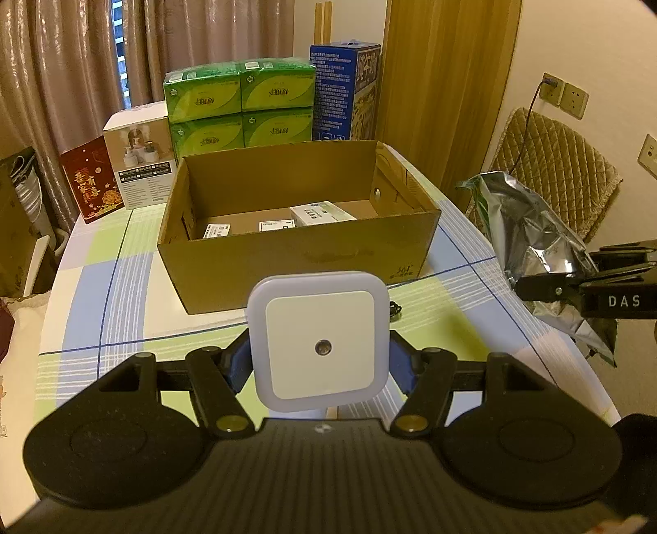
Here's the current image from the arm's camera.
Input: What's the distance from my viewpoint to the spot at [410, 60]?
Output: 63.9 centimetres or so.
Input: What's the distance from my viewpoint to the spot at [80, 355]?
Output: 31.0 centimetres or so.
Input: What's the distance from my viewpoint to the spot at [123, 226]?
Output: 49.9 centimetres or so.
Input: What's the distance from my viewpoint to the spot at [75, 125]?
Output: 100.2 centimetres or so.
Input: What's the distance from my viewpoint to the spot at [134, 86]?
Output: 100.7 centimetres or so.
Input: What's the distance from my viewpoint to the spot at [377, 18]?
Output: 57.9 centimetres or so.
